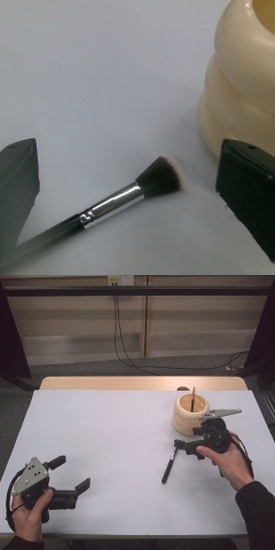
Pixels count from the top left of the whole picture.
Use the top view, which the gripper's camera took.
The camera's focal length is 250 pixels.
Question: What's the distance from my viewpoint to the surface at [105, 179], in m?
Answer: 0.189 metres

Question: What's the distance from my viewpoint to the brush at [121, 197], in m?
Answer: 0.170 metres

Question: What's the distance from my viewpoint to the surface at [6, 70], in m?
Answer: 0.262 metres

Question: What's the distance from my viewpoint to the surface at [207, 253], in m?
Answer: 0.161 metres

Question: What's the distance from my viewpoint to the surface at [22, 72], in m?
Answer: 0.258 metres

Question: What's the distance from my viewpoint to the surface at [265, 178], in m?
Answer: 0.077 metres

